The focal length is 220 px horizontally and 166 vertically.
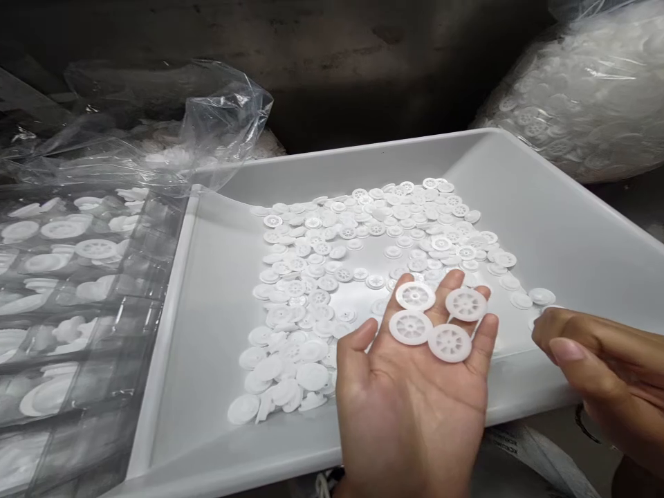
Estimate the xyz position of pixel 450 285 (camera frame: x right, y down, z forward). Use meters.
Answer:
(0.086, 0.035, 0.151)

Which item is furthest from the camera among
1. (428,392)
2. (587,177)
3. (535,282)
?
(587,177)

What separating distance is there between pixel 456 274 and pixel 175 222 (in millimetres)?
321

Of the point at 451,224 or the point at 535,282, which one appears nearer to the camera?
the point at 535,282

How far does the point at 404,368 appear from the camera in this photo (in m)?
0.13

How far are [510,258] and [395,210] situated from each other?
0.19 meters

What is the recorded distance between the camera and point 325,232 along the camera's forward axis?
351mm

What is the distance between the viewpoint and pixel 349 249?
0.33m

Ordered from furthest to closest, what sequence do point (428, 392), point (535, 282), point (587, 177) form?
point (587, 177) → point (535, 282) → point (428, 392)

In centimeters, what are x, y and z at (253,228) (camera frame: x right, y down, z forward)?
(-11.6, -4.0, 35.4)

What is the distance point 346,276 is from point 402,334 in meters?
0.17

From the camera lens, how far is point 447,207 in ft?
1.14

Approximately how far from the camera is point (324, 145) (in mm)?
541

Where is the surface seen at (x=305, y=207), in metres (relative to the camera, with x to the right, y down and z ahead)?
(-0.043, -0.093, 0.386)

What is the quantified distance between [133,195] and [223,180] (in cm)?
11.7

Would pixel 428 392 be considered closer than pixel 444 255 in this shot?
Yes

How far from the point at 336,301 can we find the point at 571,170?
0.43 m

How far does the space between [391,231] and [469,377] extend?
0.26 metres

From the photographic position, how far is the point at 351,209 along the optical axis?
374 mm

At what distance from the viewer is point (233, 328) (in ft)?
0.84

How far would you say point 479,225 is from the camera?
0.32 metres

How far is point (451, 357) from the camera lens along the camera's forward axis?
4.98 inches

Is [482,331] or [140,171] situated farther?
[140,171]
